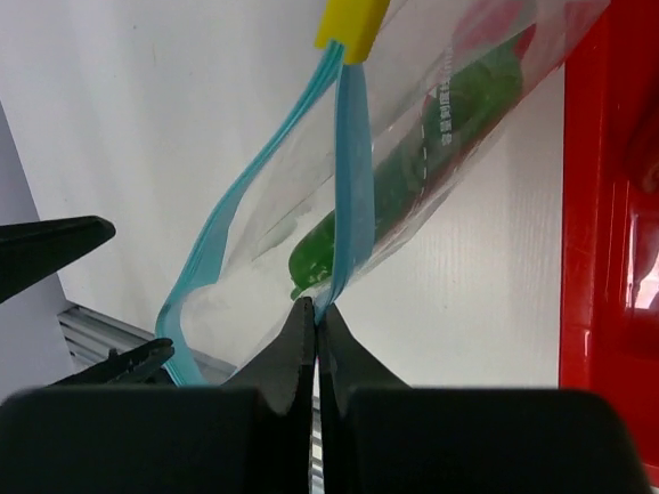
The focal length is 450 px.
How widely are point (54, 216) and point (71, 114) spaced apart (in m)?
0.18

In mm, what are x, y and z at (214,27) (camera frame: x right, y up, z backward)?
(-89, 169, -343)

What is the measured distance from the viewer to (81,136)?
1.639 feet

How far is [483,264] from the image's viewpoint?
289 millimetres

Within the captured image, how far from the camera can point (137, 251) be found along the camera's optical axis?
1.698ft

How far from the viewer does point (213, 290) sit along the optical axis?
0.46 meters

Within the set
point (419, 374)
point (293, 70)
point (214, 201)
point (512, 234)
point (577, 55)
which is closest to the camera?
point (577, 55)

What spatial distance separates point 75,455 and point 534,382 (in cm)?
32.0

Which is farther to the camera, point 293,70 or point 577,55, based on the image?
point 293,70

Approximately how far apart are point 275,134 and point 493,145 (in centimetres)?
17.0

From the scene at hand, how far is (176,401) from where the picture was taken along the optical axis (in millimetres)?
33

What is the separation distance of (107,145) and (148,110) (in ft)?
0.30

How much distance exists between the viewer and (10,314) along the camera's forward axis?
662 millimetres

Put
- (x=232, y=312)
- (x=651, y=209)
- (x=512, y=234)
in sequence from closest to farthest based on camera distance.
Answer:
(x=651, y=209) → (x=512, y=234) → (x=232, y=312)

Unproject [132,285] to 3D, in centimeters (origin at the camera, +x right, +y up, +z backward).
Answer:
(-24.7, -4.9, -55.3)

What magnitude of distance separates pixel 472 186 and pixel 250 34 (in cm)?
19.5

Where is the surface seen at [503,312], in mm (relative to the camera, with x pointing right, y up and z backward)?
(114, -43, -294)

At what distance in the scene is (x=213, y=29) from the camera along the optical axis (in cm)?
34.5

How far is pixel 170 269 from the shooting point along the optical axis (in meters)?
0.49

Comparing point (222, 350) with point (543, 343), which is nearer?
point (543, 343)

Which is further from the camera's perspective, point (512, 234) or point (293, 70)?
point (293, 70)

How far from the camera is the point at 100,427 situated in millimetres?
31

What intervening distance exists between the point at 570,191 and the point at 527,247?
9.9 centimetres
